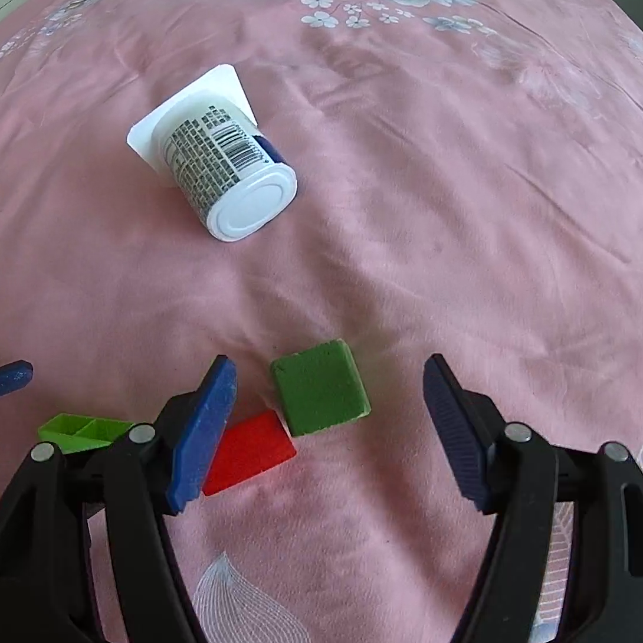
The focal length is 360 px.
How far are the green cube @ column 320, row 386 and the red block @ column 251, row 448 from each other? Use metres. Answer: I get 0.035 m.
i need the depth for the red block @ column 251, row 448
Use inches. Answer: The depth is 4.7 in.
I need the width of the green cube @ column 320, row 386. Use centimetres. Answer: It measures about 2.9 cm.
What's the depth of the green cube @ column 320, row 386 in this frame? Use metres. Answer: 0.123 m or so.
